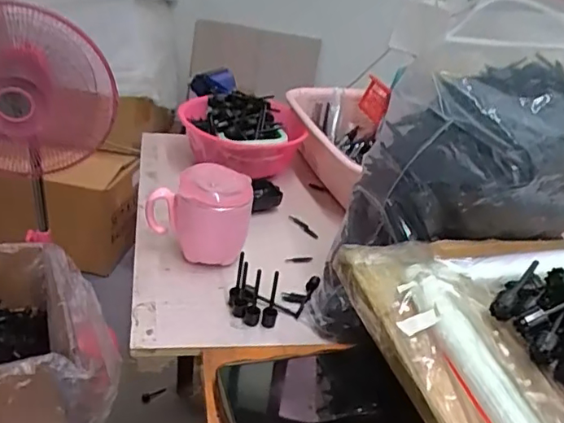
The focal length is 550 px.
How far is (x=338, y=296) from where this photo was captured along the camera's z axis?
1.728 feet

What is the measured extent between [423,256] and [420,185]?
6.6 cm

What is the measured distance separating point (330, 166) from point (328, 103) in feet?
0.46

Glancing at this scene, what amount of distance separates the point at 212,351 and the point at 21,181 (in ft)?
4.16

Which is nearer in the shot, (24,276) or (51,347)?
(51,347)

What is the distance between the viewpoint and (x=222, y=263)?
1.981 feet

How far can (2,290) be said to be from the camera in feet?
3.42

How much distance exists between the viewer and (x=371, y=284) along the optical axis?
0.39 m

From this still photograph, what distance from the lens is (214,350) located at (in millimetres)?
503

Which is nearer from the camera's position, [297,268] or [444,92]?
[444,92]

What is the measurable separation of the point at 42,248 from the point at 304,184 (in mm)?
540

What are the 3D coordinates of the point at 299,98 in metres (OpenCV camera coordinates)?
(0.029, -0.185, 0.896)

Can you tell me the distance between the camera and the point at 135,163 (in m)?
1.66

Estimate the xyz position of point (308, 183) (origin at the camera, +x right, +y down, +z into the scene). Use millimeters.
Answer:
(38, -41, 803)

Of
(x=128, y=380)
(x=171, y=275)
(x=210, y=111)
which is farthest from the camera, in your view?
(x=128, y=380)

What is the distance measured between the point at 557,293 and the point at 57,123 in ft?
2.94

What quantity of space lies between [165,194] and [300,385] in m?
0.28

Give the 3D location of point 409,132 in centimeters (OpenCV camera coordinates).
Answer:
(11.3, -7.0, 49.1)

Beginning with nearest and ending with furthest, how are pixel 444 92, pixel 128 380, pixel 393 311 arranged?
pixel 393 311 < pixel 444 92 < pixel 128 380

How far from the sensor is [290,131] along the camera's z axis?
0.76m

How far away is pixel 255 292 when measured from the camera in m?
0.55

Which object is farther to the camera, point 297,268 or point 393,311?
point 297,268

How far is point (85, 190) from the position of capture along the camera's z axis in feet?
5.08
